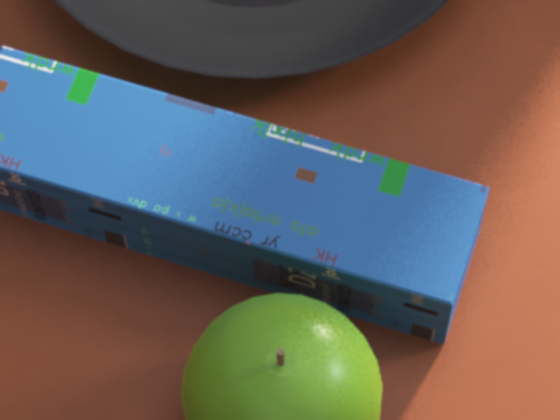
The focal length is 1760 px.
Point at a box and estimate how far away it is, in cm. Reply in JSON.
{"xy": [235, 195], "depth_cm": 61.4}
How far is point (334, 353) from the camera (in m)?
0.570
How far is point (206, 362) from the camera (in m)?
0.574
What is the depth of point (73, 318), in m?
0.638
